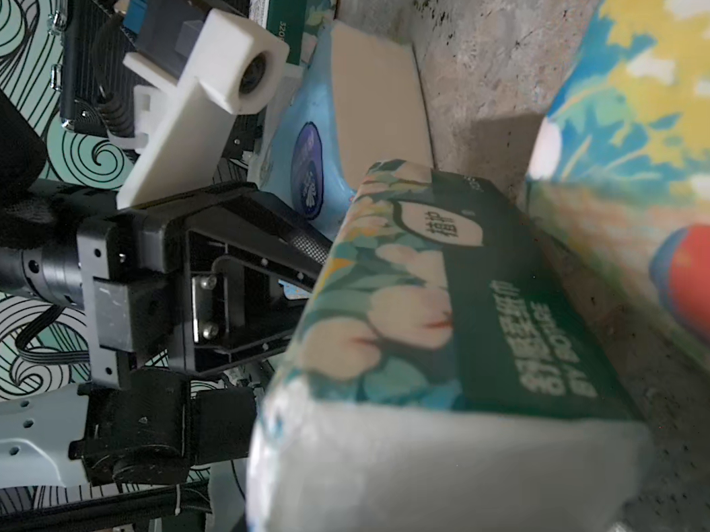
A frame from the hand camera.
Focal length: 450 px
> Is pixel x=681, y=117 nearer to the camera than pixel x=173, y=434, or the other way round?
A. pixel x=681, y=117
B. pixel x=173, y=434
A
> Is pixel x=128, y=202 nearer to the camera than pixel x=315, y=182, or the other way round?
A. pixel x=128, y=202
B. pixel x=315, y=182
A
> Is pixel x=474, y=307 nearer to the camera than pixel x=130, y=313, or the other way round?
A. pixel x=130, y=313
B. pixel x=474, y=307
B
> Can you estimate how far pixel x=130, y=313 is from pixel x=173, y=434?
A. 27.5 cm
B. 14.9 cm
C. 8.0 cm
A
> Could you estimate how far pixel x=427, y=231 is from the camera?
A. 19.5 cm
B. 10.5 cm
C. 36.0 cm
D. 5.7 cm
B
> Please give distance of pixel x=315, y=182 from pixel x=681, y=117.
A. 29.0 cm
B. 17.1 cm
B
